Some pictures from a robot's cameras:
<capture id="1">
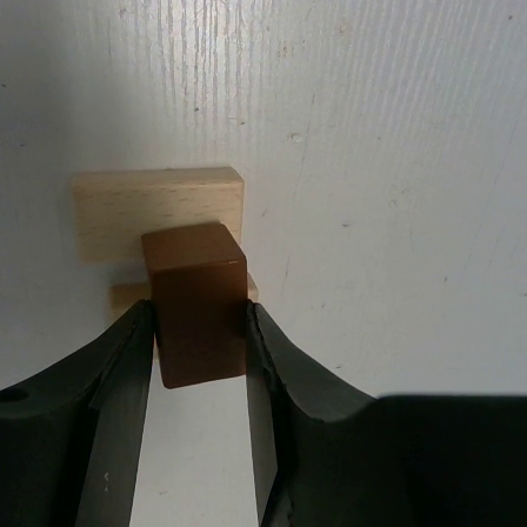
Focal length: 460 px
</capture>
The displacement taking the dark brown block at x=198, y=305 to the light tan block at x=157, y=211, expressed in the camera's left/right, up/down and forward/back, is 1.5cm left, 3.1cm up and 1.5cm forward.
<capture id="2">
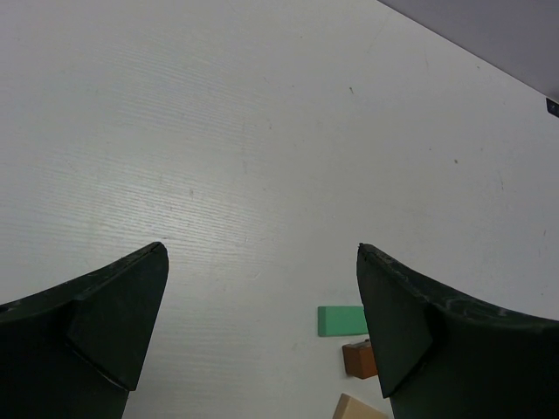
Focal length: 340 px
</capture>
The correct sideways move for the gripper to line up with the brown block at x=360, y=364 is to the right.
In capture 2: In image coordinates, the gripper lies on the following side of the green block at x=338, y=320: left.
